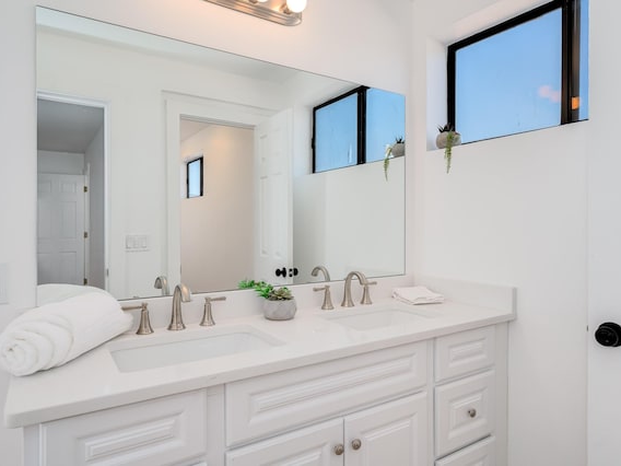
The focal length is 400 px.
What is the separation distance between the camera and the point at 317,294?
5.93 ft

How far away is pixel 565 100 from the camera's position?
160cm

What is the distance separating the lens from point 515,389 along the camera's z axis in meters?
1.68

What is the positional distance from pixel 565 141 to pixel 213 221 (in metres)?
1.42

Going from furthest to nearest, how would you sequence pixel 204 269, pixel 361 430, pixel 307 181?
pixel 307 181, pixel 204 269, pixel 361 430

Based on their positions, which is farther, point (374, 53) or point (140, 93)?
point (374, 53)

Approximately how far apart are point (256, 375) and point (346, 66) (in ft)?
4.86

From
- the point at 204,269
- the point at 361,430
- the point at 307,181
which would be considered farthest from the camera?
the point at 307,181

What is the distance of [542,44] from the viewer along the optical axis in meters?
1.70

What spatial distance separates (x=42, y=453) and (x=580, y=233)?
1.76 metres

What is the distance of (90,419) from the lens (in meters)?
0.86

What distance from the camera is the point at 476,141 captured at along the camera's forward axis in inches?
72.2

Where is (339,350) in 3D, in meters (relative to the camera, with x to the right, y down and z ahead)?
(0.09, 0.35, 1.18)

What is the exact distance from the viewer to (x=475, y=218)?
1.84 metres

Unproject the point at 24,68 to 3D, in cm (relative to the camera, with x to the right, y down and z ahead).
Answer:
(-87, -50, 123)

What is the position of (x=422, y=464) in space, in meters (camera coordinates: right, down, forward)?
(0.40, 0.83, 1.40)

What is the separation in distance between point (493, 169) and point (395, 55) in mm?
802

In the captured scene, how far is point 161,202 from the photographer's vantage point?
1483 millimetres

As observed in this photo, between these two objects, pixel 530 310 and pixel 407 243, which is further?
pixel 407 243

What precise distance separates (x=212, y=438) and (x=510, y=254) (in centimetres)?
138

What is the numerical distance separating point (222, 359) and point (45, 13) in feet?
3.94

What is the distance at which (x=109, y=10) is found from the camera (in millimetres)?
1361

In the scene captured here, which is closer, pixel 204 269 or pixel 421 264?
pixel 204 269
